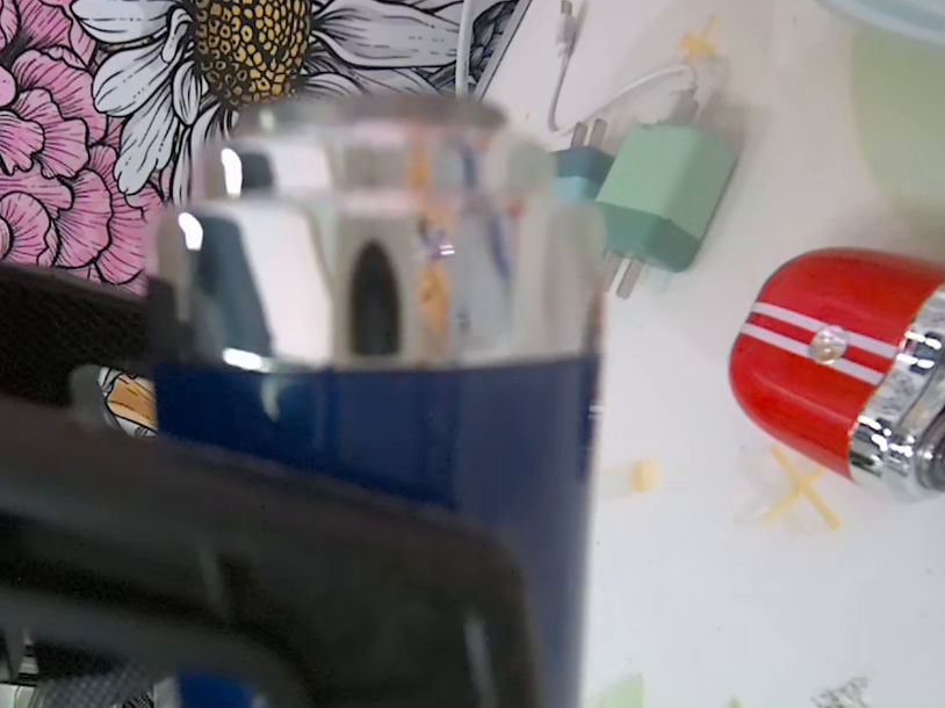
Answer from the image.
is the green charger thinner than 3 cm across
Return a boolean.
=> False
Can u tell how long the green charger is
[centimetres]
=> ~6.9 cm.
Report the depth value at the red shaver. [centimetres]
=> ~20.1 cm.
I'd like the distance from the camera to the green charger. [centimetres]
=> ~29.2 cm.
